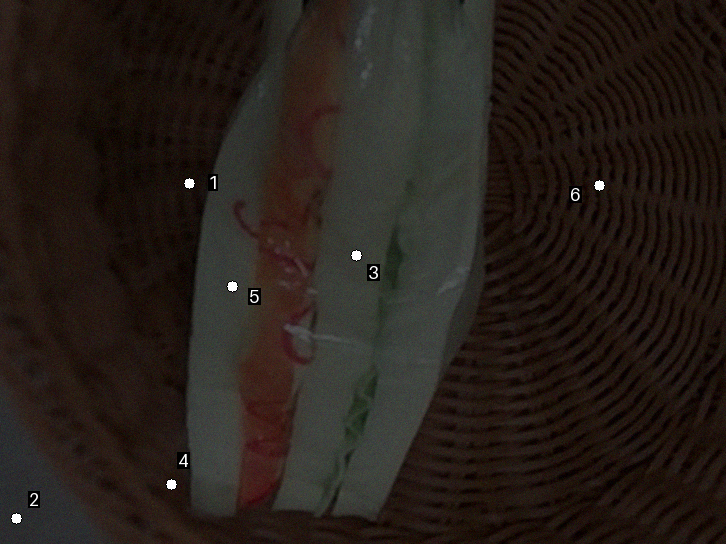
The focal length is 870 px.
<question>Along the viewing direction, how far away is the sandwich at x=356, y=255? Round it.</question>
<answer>15 cm</answer>
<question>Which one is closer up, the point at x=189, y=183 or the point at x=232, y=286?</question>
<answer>the point at x=232, y=286</answer>
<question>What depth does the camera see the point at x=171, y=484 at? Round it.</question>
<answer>21 cm</answer>
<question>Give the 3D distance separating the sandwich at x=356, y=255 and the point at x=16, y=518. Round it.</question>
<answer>15 cm</answer>
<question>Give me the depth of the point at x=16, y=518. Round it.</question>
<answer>24 cm</answer>
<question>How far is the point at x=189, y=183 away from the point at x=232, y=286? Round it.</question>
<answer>11 cm</answer>
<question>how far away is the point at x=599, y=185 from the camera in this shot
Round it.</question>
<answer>30 cm</answer>
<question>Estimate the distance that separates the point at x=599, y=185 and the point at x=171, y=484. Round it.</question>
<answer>17 cm</answer>
